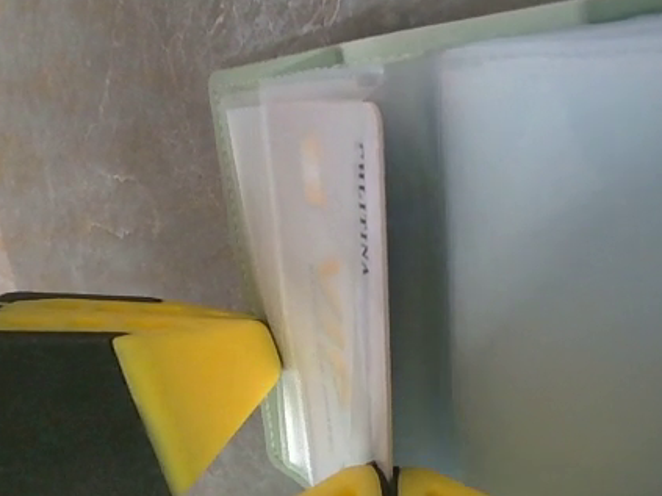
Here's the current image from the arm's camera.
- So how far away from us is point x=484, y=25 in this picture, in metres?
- approx. 0.082 m
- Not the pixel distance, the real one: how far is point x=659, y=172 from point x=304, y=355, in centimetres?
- approx. 8.6 cm
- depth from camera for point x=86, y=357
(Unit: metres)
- approx. 0.119 m
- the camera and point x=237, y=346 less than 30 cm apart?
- yes
